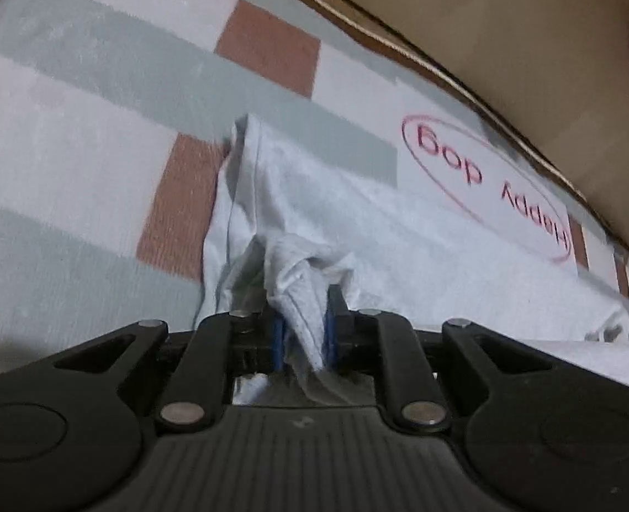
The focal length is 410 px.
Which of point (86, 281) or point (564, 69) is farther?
point (564, 69)

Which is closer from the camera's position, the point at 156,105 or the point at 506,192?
the point at 156,105

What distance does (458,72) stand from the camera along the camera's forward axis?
0.377m

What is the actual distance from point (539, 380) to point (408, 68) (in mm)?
329

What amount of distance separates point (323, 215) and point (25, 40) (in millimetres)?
191

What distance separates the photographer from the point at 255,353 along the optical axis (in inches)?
3.99

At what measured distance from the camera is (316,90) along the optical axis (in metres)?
0.257

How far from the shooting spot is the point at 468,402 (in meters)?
0.077

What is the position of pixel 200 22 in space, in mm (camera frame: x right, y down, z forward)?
(-72, -145, 223)

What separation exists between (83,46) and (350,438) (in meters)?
0.226

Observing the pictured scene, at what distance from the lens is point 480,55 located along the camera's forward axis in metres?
0.355

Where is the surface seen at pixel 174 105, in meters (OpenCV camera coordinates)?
(-0.075, -0.078, 0.200)

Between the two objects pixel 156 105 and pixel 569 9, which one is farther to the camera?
pixel 569 9

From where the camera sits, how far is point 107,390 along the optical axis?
0.065 m

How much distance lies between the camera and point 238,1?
0.807 feet

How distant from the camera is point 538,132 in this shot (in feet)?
1.411

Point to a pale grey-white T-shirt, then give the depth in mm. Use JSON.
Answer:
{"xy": [351, 210], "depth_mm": 212}

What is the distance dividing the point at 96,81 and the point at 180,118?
0.051 metres
